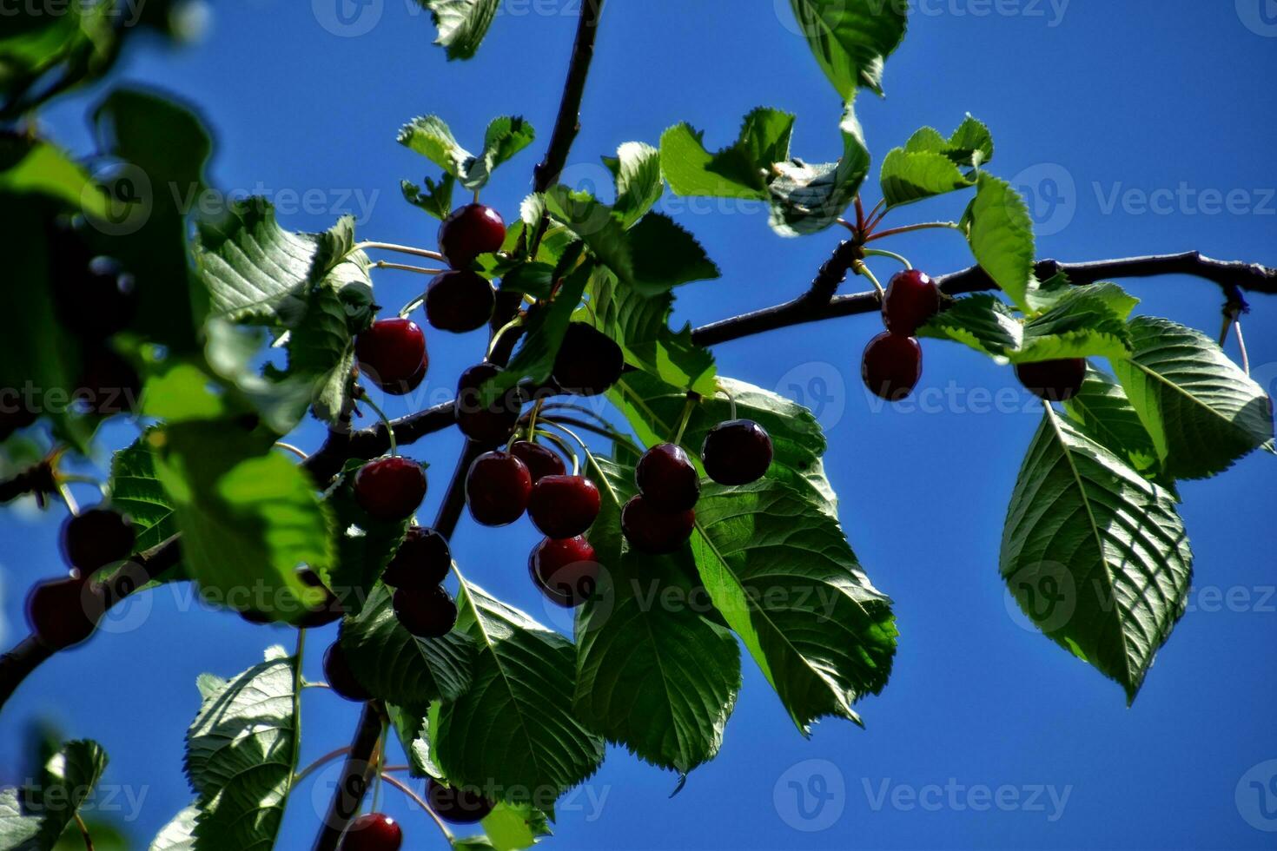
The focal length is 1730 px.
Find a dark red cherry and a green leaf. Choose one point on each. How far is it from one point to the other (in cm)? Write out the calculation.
Dark red cherry: pixel (481, 415), depth ~ 44.6 cm
Green leaf: pixel (649, 649), depth ~ 48.0 cm
Offset across the image ~ 7.8 cm
Depth offset = 48.0 - 44.6 = 3.4 cm
Distance = sqrt(offset across the image**2 + depth offset**2) = sqrt(7.8**2 + 3.4**2) = 8.5 cm
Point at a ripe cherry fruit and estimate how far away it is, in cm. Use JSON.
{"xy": [393, 355], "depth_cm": 45.1}
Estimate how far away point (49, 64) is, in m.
0.276
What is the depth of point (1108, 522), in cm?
49.7
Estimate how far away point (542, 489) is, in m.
0.463
